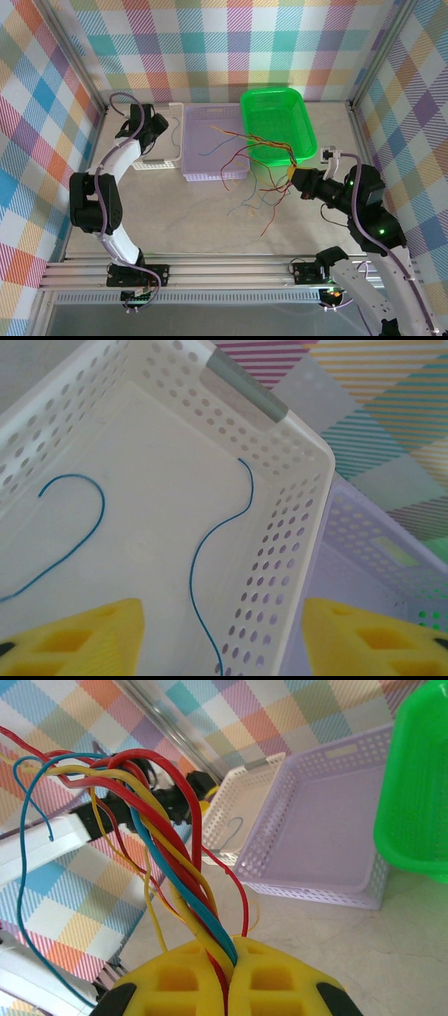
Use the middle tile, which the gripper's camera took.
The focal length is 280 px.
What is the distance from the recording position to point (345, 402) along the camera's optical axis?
0.316 metres

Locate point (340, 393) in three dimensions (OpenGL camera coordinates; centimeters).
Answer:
(13.7, 13.1, -31.1)

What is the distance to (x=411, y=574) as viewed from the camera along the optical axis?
320 mm

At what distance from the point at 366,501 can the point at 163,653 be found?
22.7cm

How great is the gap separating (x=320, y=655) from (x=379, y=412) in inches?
12.37

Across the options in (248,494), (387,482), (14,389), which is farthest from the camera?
(387,482)

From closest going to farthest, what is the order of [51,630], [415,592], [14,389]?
[51,630]
[14,389]
[415,592]

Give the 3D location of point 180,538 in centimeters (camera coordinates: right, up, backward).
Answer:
(-3.6, -2.7, -25.0)

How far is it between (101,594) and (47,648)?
6.05 inches

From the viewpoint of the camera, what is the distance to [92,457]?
23.2cm

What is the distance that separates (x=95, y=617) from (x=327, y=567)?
30.1 centimetres

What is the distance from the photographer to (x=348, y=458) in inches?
14.85

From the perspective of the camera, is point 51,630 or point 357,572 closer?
point 51,630

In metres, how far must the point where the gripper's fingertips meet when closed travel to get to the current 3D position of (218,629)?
0.163

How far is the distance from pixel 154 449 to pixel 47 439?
0.093m

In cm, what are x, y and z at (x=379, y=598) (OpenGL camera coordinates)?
(20.7, -11.7, -35.4)

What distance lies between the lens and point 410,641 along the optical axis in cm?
6.4

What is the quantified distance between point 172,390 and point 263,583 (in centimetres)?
19.5

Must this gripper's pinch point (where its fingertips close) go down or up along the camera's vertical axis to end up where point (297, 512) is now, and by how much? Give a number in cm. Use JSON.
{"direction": "up", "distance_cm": 3.2}

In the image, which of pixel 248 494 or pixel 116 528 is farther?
pixel 248 494

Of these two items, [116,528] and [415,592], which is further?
[415,592]

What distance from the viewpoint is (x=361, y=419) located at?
0.326m

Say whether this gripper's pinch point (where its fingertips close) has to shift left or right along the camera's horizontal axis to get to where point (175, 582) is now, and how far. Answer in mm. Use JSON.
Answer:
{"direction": "left", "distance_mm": 39}

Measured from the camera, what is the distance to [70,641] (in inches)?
2.86

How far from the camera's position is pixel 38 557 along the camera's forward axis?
19.6cm

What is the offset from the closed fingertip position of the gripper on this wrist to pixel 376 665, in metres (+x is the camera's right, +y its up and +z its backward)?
(0.031, 0.004, 0.038)

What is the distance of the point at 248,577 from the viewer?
25.3cm
